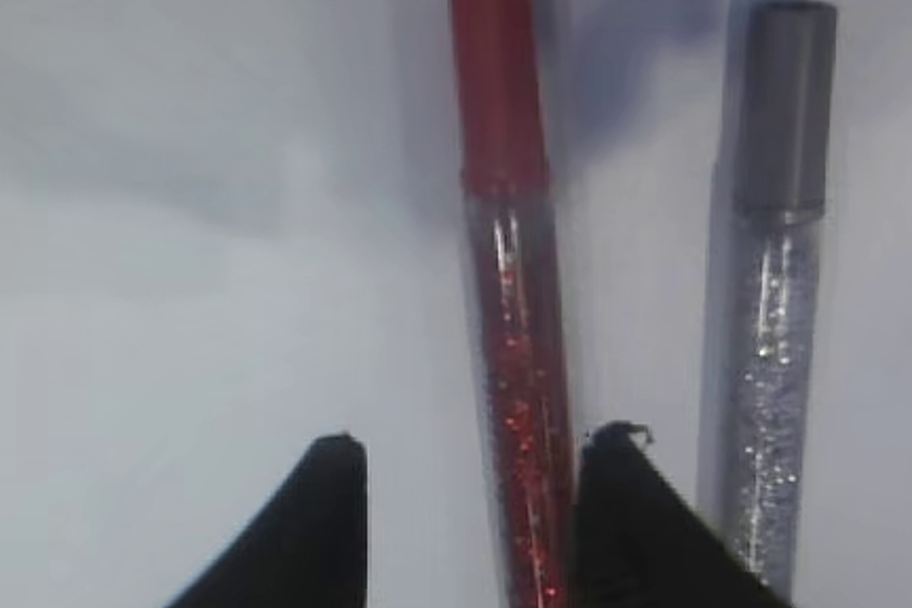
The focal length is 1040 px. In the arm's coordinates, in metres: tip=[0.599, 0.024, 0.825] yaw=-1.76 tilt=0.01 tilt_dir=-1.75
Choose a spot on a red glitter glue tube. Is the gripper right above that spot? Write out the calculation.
Red glitter glue tube: pixel (507, 193)
Spot straight below the gripper: (466, 308)
Gap right in the image ≈ 0.006 m
Gap up in the image ≈ 0.022 m
Image right, in the arm's axes = (cos(yaw), sin(yaw)) = (cos(-1.76), sin(-1.76)) = (-0.188, -0.982)
Image up, in the arm's axes = (-sin(yaw), cos(yaw)) = (0.982, -0.188)
Move = gap right × image right + gap up × image up = 0.006 × (-0.188, -0.982) + 0.022 × (0.982, -0.188) = (0.020, -0.010) m
Goal = tip + move = (0.599, 0.024) + (0.020, -0.010) = (0.619, 0.014) m
Distance to move = √(0.020² + (-0.010)²) = 0.022 m
Lined up (within 0.02 m)? 0.022 ≥ 0.02, so no
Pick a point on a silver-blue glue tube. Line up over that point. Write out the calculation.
Silver-blue glue tube: pixel (788, 55)
Spot straight below the gripper: (466, 308)
Gap right in the image ≈ 0.047 m
Gap up in the image ≈ 0.043 m
Image right, in the arm's axes = (cos(yaw), sin(yaw)) = (cos(-1.76), sin(-1.76)) = (-0.188, -0.982)
Image up, in the arm's axes = (-sin(yaw), cos(yaw)) = (0.982, -0.188)
Move = gap right × image right + gap up × image up = 0.047 × (-0.188, -0.982) + 0.043 × (0.982, -0.188) = (0.033, -0.054) m
Goal = tip + move = (0.599, 0.024) + (0.033, -0.054) = (0.632, -0.030) m
Distance to move = √(0.033² + (-0.054)²) = 0.063 m
Already lined up (within 0.02 m)? 0.063 ≥ 0.02, so no
